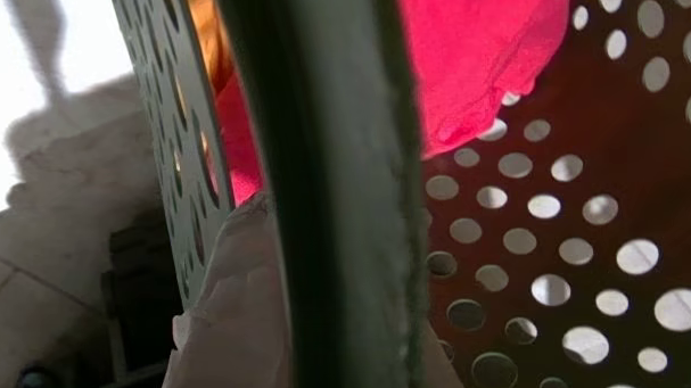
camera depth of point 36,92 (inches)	18.1
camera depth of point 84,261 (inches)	20.7
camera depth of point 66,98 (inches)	18.4
